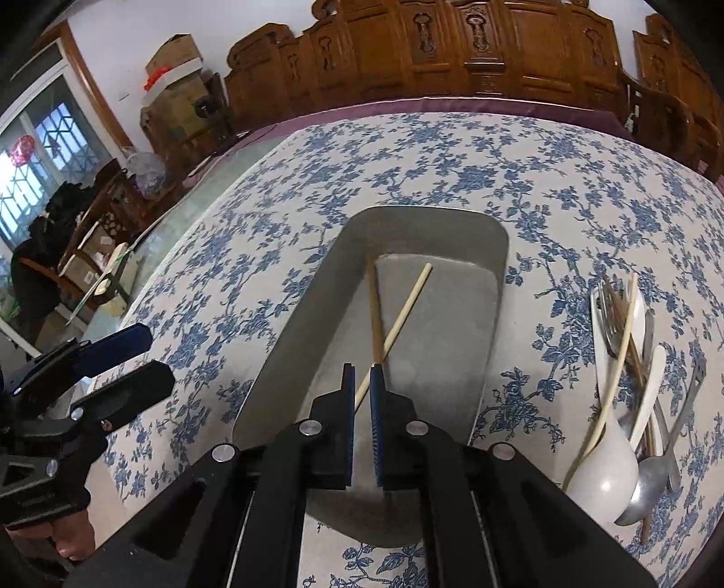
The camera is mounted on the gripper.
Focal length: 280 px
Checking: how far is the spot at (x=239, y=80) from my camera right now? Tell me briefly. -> 1.170 meters.
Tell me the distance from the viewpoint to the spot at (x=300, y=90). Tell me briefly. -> 1.107 meters.
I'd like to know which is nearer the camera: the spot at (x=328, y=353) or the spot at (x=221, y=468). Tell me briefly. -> The spot at (x=221, y=468) is closer.
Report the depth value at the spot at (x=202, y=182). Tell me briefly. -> 0.658 meters or so.
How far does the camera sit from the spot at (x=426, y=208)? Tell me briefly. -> 0.197 meters, roughly.
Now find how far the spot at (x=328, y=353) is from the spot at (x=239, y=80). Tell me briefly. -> 1.859 meters
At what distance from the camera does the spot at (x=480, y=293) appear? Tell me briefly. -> Roughly 0.201 meters.
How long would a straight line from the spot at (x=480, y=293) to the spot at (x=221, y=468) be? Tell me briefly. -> Straight line: 0.200 meters.
